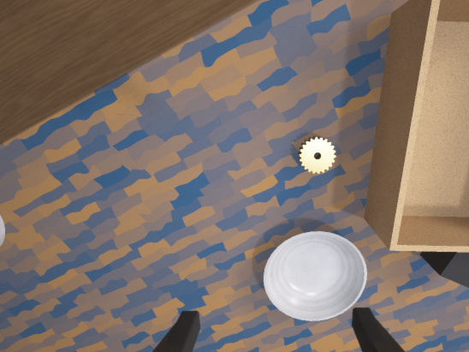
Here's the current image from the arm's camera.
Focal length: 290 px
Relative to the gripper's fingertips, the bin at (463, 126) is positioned 8.2in right, 2.4in up and 9.5in forward.
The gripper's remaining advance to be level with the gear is 9.0in.
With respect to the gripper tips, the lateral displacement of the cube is 8.2in right.
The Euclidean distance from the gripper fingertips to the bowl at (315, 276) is 11.3in.
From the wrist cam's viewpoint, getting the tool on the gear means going up.
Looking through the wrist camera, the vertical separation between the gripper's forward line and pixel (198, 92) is 3.8in up.
